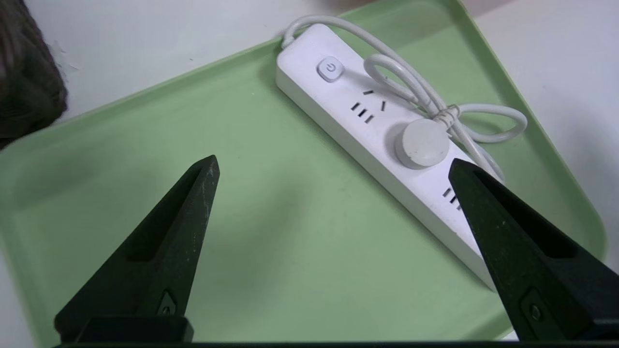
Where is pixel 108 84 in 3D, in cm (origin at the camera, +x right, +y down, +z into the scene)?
(-15.1, -6.9, 23.3)

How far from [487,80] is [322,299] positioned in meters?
0.226

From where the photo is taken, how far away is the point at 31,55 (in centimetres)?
16.8

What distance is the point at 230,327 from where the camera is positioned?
0.205 metres

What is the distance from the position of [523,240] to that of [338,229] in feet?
0.499

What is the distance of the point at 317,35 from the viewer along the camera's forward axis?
21.8cm

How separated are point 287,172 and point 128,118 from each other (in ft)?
0.401

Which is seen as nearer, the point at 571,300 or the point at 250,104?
the point at 571,300

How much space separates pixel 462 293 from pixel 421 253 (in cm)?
4.1

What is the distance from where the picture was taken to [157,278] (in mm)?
70

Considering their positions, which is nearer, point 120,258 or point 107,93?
point 120,258

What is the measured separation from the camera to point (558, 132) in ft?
0.867

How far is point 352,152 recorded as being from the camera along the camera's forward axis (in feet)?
0.748

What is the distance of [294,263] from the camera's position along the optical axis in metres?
0.218

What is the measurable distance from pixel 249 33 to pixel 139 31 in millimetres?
86

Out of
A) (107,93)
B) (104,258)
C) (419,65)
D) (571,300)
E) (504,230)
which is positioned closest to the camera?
(571,300)

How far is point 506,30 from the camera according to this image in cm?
28.1

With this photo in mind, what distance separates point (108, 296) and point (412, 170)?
0.183m

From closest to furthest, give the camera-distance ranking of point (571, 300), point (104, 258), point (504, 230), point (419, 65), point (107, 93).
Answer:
point (571, 300)
point (504, 230)
point (104, 258)
point (107, 93)
point (419, 65)

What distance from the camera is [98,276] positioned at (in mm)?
69

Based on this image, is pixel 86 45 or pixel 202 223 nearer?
pixel 202 223

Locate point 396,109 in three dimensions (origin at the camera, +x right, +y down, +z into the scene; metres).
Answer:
(0.060, -0.046, 0.214)

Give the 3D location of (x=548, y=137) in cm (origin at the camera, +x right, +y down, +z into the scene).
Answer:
(19.3, -3.1, 24.8)
